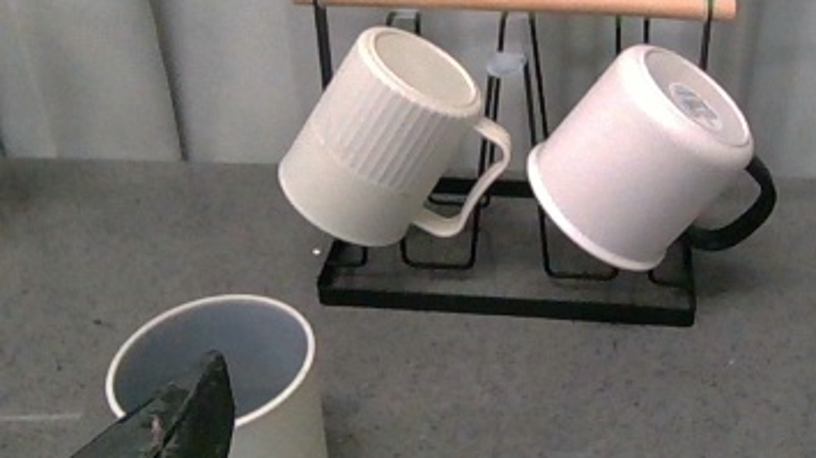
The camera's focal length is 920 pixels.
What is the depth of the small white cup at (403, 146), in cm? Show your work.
True size: about 11.5 cm
Endpoints: (345, 241), (456, 63)
Size in the image = sqrt((456 - 345)^2 + (241 - 63)^2) = 210 px
Distance from the camera = focal length * true size / size in the image = 920 * 11.5 / 210 = 50.4 cm
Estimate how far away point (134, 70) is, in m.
0.663
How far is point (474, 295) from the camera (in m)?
0.543
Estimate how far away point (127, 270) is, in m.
0.582
